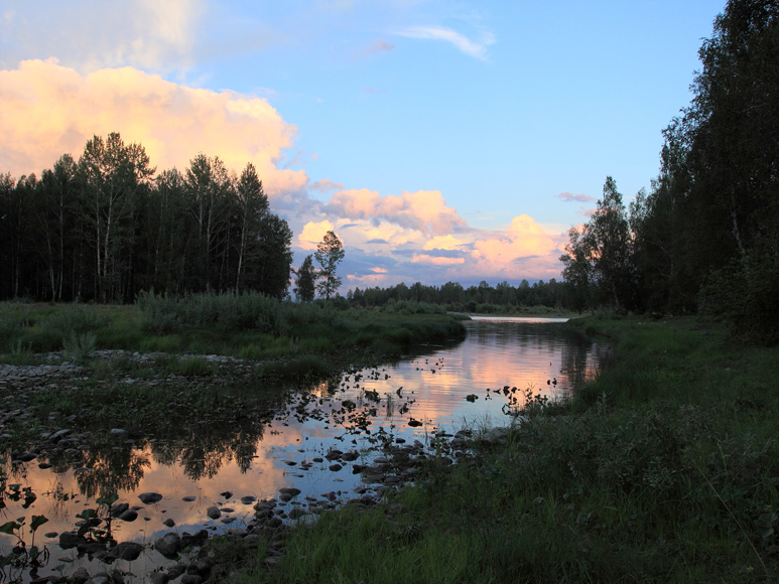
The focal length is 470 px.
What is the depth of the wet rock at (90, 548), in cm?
473.4
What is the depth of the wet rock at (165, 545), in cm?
478.1
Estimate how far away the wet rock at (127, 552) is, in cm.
470.7
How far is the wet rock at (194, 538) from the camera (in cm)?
500.0
